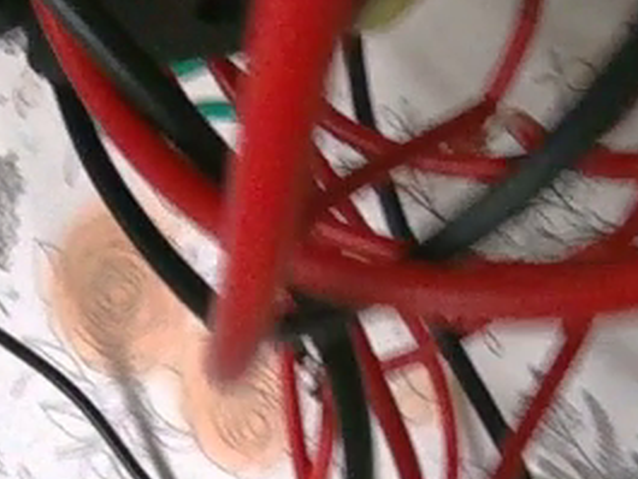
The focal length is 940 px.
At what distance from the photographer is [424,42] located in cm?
19.3

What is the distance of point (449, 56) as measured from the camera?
0.191 m

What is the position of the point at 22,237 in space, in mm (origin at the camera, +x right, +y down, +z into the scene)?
(-74, -1, 229)

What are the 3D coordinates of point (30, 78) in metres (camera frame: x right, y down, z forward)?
(-0.072, -0.040, 0.231)

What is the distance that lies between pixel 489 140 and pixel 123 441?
0.348 feet

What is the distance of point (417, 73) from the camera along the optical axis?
0.193 m

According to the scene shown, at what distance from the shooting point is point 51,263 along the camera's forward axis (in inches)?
8.88

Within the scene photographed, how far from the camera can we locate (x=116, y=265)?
0.716ft

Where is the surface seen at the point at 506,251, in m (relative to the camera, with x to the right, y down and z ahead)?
(0.035, 0.002, 0.185)

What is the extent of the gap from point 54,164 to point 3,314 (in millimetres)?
40

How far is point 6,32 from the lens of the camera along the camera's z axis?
101 millimetres

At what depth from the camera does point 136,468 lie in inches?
8.35

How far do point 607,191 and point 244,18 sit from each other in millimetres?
101

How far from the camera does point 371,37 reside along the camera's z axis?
0.201 meters

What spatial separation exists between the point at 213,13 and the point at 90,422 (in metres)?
0.145

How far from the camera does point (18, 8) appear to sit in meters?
0.099
